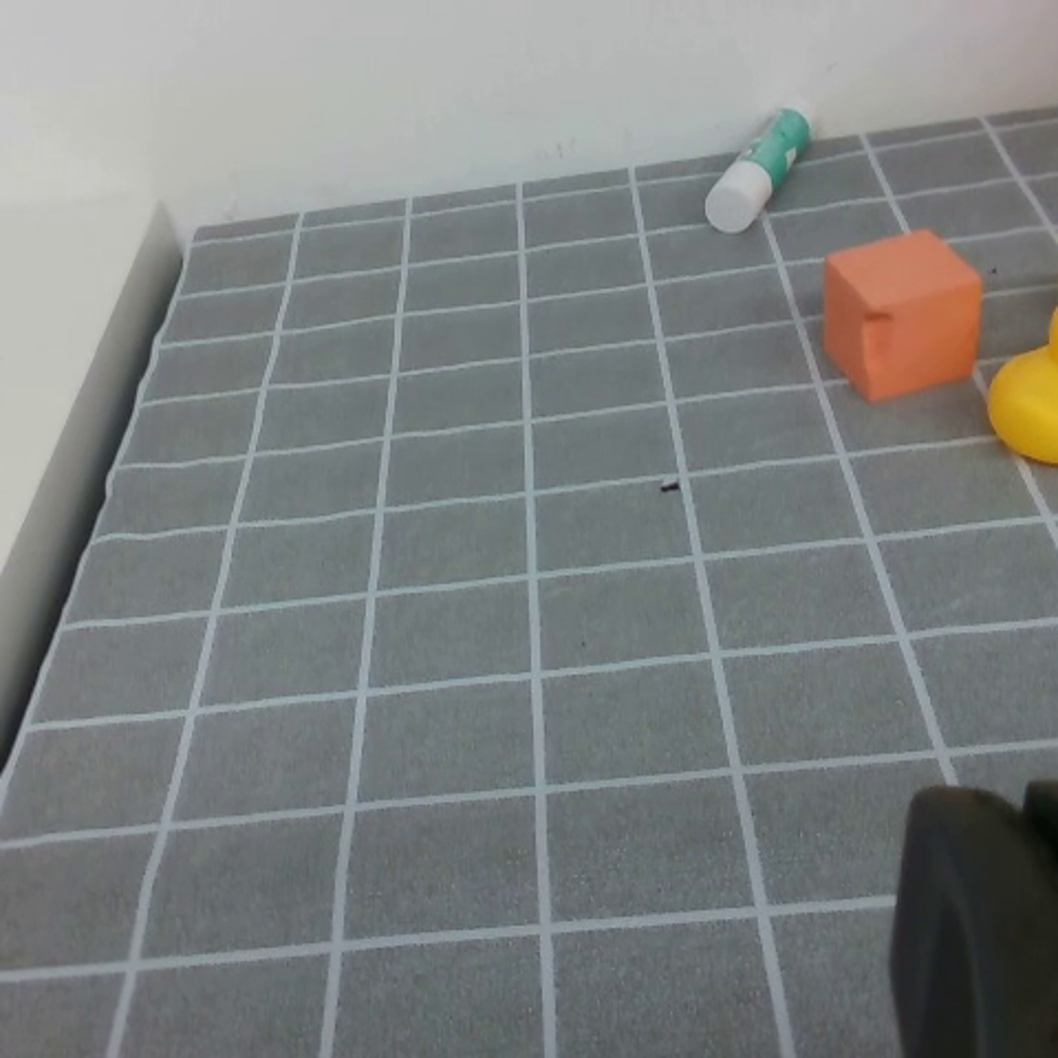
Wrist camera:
(1) how wide the orange cube near column 902, row 296 is, in metres?
Solution: 0.055
(2) Depth estimate for the orange cube near column 902, row 296, please. In metres, please.
Solution: 0.435
